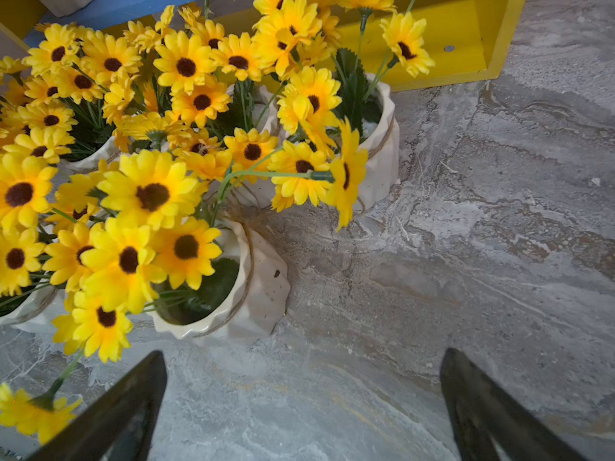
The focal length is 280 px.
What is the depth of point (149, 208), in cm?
12.6
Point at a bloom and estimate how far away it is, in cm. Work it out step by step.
Pixel: (403, 29)
Edge pixels: (401, 14), (416, 75)
Size in the image = √((416 - 401)² + (75 - 14)²) = 63 px
Real size ≈ 3.7 cm
Distance from the camera = focal length × real size / size in the image = 280 × 3.7 / 63 = 16.4 cm
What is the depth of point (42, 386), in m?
0.289
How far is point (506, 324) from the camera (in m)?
0.195
